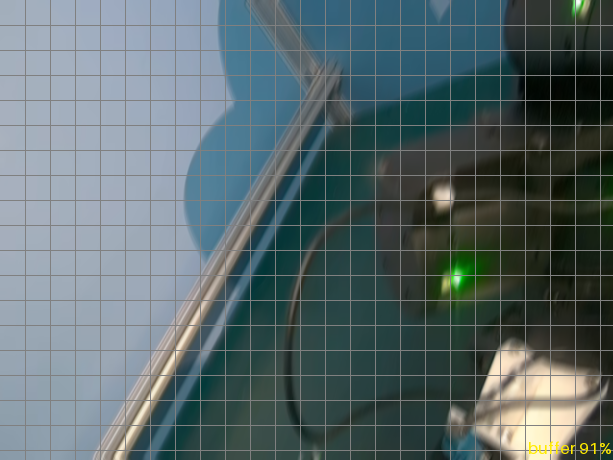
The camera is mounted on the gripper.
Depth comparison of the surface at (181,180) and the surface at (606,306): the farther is the surface at (181,180).
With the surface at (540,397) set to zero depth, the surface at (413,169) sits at -4 centimetres.
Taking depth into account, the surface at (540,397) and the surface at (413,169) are 13 centimetres apart.
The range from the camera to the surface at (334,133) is 88 centimetres.
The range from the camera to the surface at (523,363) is 23 centimetres.
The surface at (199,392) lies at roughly 64 centimetres from the camera.
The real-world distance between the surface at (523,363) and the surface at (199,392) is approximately 51 centimetres.
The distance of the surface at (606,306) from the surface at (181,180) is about 59 centimetres.
